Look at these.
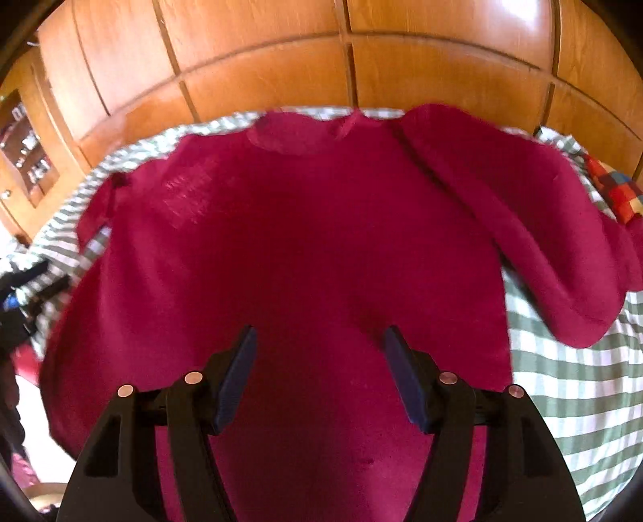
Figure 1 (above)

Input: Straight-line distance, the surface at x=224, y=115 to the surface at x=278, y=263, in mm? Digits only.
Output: 507
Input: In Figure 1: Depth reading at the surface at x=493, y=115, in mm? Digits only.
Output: 313
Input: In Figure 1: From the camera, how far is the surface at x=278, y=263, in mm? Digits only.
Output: 176
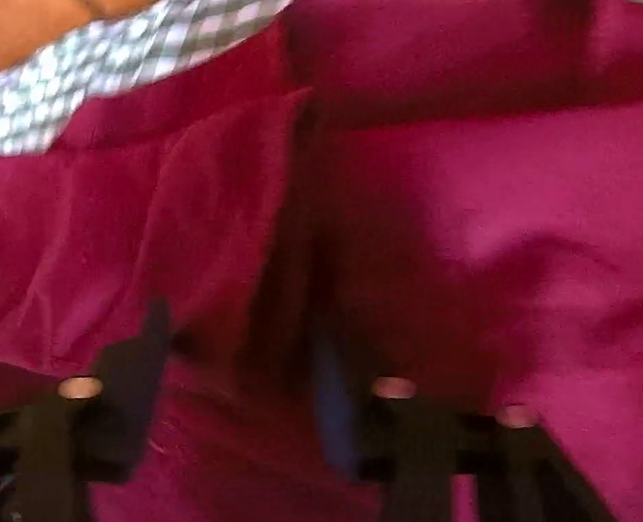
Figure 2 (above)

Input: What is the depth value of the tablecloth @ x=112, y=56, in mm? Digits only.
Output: 271
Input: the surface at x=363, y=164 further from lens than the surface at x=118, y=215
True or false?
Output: false
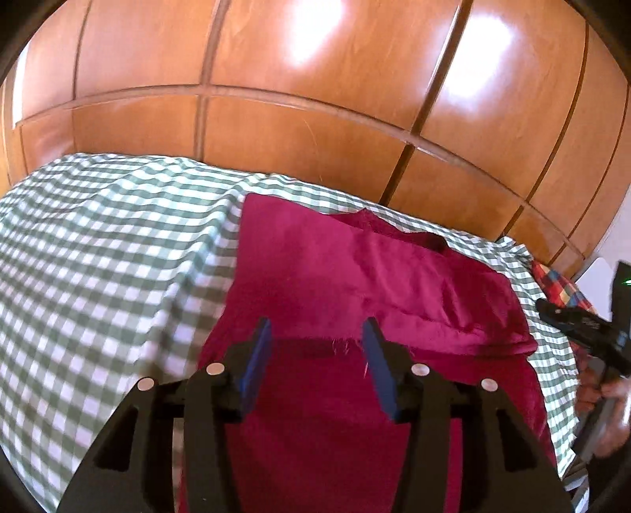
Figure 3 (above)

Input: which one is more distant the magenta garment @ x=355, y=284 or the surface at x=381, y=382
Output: magenta garment @ x=355, y=284
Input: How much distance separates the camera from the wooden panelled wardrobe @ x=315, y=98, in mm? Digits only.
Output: 341
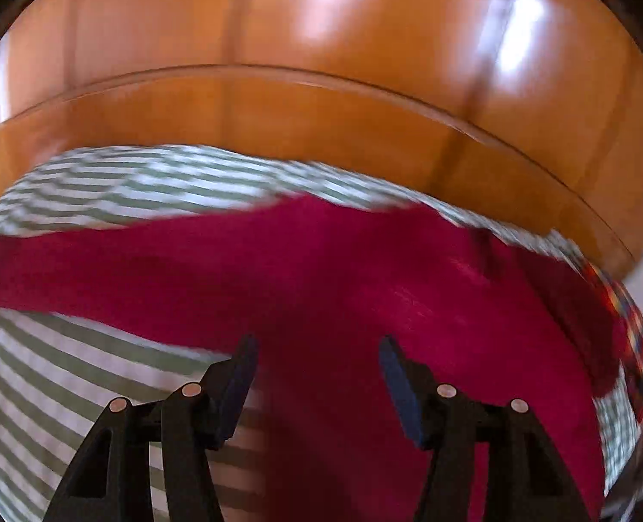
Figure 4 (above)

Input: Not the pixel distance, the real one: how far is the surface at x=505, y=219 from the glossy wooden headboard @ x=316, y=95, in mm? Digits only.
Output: 470
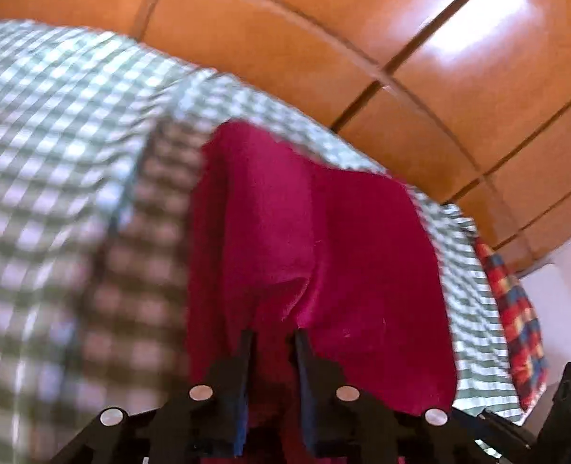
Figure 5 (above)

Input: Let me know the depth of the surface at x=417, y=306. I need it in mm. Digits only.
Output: 191
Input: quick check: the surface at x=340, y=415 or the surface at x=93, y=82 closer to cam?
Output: surface at x=340, y=415
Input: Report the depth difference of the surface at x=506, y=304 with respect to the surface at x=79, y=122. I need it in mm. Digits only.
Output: 313
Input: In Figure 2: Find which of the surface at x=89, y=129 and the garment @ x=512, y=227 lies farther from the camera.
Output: surface at x=89, y=129
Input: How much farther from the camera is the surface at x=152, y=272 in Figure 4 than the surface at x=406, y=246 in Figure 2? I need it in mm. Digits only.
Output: 66
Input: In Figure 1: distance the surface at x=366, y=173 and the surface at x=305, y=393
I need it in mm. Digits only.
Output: 192
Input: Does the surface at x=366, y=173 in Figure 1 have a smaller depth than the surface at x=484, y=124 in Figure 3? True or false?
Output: true
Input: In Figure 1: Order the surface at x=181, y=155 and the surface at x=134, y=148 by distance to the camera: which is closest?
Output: surface at x=181, y=155
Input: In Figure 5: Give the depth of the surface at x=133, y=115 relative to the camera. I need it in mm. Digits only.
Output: 228
